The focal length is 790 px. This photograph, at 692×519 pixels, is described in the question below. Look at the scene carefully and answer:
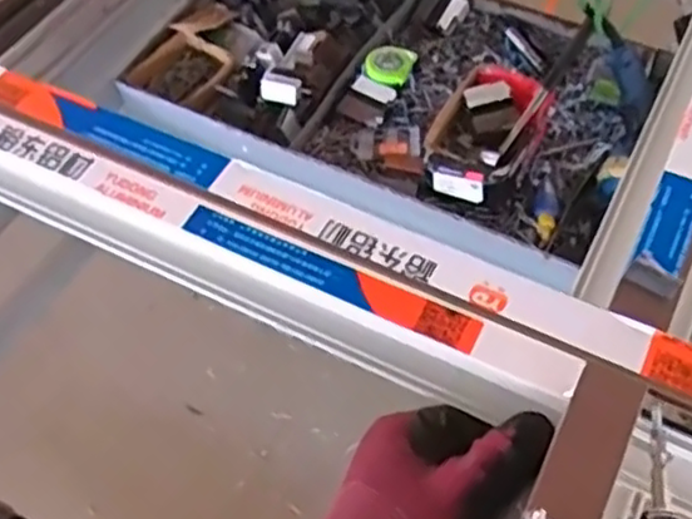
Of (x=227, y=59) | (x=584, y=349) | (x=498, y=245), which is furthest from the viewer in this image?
(x=227, y=59)

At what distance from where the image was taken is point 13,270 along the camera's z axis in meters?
1.131

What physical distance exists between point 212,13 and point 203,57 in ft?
0.325

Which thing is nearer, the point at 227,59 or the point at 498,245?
the point at 498,245

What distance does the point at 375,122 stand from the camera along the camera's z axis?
1.099m

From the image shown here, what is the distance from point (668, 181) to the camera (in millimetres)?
394

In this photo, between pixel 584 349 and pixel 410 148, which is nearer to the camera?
pixel 584 349

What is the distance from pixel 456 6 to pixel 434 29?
0.049 meters

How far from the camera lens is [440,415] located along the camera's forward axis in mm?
393

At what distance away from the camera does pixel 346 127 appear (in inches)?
43.39

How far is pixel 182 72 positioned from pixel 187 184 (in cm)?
86.8

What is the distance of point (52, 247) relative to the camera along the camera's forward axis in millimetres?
1183

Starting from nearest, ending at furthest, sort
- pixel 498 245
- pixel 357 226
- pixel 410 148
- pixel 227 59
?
pixel 357 226 → pixel 498 245 → pixel 410 148 → pixel 227 59

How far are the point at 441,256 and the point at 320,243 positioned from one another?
60 mm

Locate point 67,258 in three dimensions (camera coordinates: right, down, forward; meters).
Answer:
(-0.425, -0.001, 1.229)

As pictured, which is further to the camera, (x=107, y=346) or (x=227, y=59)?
(x=107, y=346)

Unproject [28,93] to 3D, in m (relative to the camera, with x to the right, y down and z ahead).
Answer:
(-0.179, -0.094, 0.456)

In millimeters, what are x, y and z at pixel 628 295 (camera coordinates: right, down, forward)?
(131, 17, 360)

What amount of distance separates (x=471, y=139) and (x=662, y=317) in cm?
69.0

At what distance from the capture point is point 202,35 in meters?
1.247

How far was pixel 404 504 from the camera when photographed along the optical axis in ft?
1.141

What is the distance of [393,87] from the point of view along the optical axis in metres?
1.124

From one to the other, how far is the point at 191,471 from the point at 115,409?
0.184m
